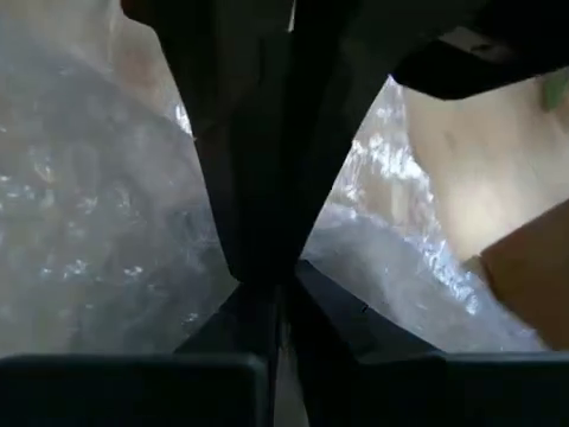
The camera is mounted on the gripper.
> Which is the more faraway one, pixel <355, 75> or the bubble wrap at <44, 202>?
The bubble wrap at <44, 202>
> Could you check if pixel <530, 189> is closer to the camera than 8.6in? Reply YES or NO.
NO
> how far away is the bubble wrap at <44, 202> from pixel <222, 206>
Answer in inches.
About 5.5in
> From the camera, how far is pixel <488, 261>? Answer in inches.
About 10.3in
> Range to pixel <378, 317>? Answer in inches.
About 2.8in
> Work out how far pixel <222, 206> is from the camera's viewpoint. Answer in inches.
About 3.1in
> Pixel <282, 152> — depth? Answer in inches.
About 2.6in
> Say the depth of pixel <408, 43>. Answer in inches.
About 2.7in
